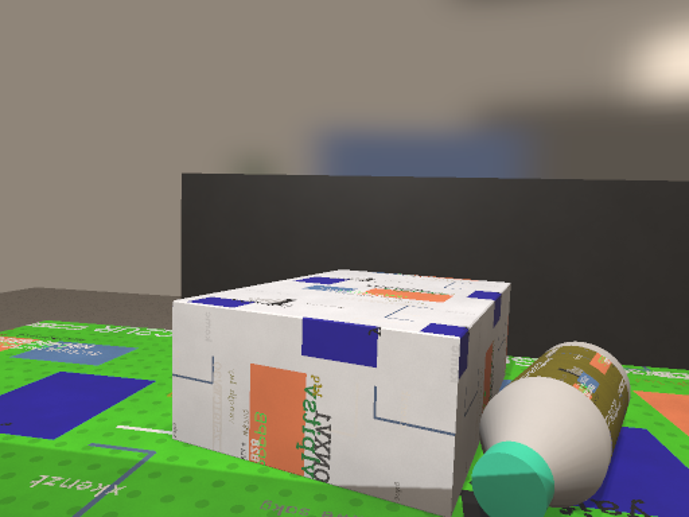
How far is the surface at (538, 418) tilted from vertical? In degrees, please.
62
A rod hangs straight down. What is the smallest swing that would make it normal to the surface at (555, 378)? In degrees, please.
4
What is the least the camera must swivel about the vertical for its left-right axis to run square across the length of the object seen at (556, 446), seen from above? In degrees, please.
36
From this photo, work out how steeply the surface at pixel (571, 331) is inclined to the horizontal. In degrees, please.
90
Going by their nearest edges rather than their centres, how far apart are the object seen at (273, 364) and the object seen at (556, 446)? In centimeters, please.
0.5
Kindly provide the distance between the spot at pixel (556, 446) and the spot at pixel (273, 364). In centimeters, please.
14.0
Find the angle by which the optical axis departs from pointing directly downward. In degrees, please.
86
